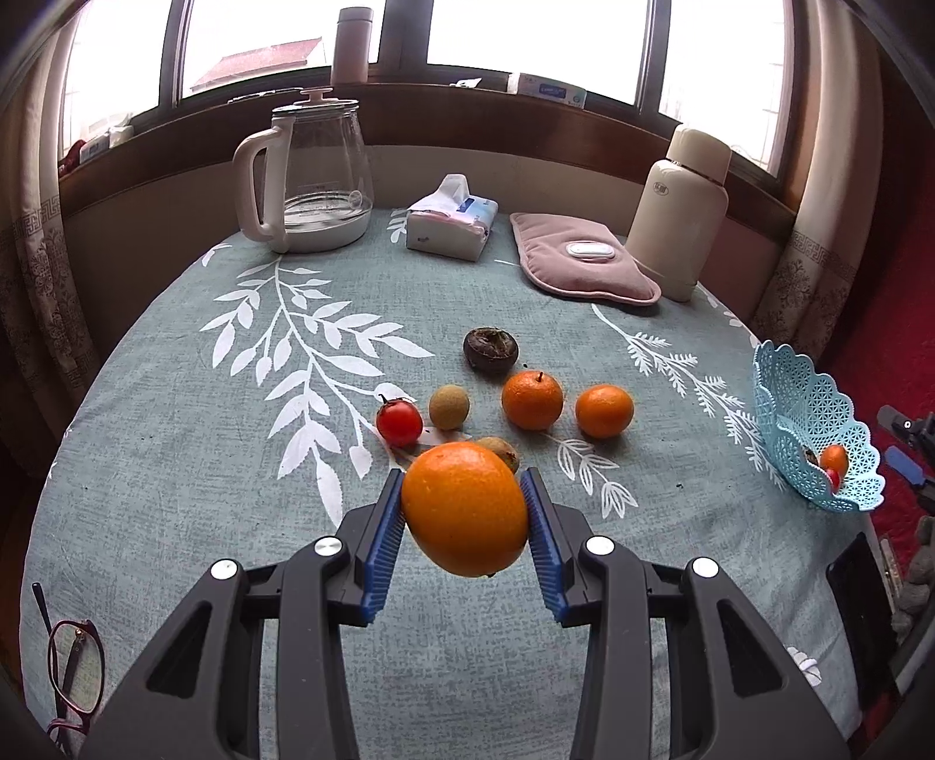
Hey, quick question: would the small brown fruit at pixel (449, 407) be narrow enough for the gripper if the fingers open to 0.056 m? Return a boolean.
true
Does the red tomato at pixel (399, 421) measure less than 0.07 m in width? Return a boolean.
true
From the red tomato at pixel (399, 421), in which camera directions and by how much does the small brown fruit at pixel (449, 407) lie? Left/right, up/down, forward/back please. I need it in m.
right by 0.028, up by 0.008, forward by 0.014
Express, in the camera's frame, the shift needed to bring the dark wrinkled fruit at pixel (491, 348) to the location of the red tomato at pixel (399, 421): left/right, up/down, forward/back. I need it in m.
left by 0.057, down by 0.048, back by 0.057
